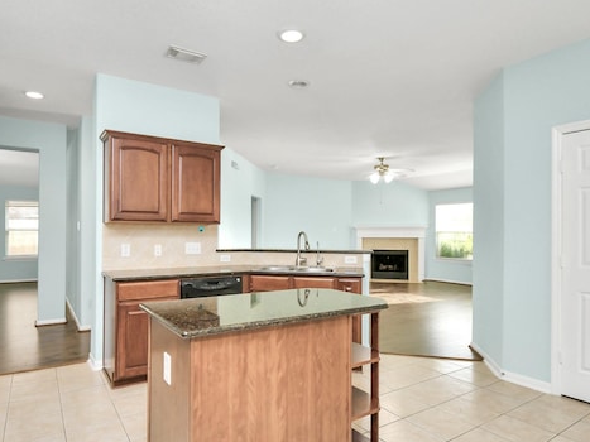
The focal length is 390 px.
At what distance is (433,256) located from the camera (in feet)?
34.3

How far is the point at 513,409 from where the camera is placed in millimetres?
2910

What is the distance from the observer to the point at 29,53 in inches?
118

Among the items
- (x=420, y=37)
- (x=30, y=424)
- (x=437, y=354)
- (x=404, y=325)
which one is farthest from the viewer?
(x=404, y=325)

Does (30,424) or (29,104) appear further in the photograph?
(29,104)

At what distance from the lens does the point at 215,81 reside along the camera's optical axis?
12.2 ft

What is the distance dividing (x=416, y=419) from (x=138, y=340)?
2183mm

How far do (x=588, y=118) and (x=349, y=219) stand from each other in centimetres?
708

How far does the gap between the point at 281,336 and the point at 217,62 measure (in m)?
2.55

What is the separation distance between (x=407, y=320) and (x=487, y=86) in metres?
3.30

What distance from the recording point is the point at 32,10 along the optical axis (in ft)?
8.04

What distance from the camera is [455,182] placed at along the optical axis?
9664mm

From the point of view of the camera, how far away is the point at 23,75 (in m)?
3.38

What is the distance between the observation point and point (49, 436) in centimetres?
228

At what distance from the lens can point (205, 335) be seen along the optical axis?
140cm

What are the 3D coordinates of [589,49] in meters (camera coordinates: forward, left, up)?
(3.13, -2.21, 1.29)

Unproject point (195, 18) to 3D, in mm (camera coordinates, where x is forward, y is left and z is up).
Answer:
(2620, 682, 1370)

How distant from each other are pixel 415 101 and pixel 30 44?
370 cm

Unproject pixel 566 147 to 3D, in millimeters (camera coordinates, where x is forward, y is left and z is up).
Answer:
(3211, -2104, 572)

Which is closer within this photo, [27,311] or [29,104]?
[29,104]

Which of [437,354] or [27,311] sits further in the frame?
[27,311]

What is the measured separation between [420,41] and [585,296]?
2298 millimetres

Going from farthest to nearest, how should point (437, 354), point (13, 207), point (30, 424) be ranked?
point (13, 207) > point (437, 354) > point (30, 424)
